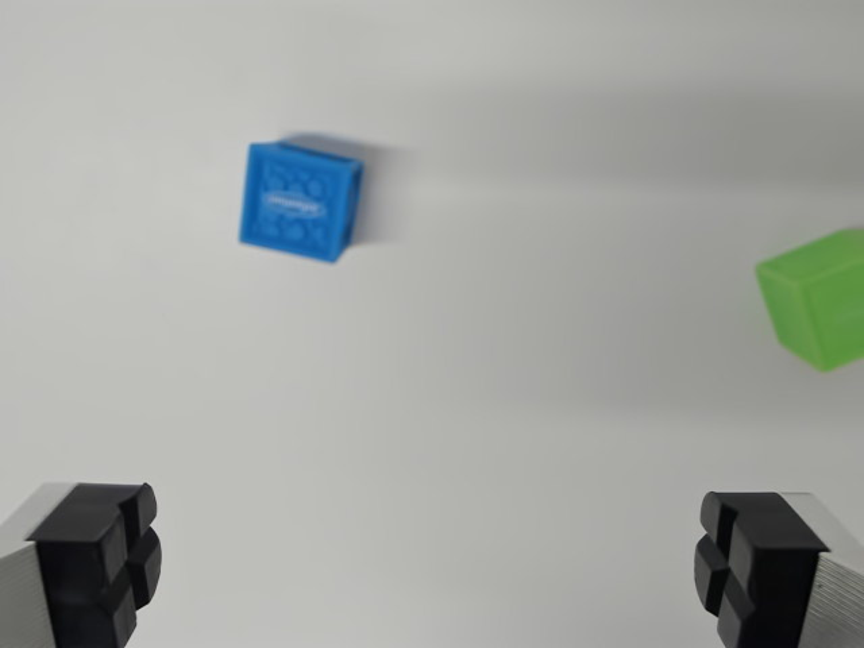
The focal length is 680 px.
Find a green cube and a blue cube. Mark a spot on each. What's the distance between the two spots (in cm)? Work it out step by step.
Green cube: pixel (817, 297), depth ~ 36.7 cm
Blue cube: pixel (303, 200), depth ~ 36.5 cm
Difference in the image plane ~ 27.9 cm
Depth difference = 36.7 - 36.5 = 0.2 cm
Distance = sqrt(difference in the image plane**2 + depth difference**2) = sqrt(27.9**2 + 0.2**2) = 27.9 cm
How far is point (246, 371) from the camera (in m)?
0.446
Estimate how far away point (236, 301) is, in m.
0.433
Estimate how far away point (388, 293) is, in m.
0.428
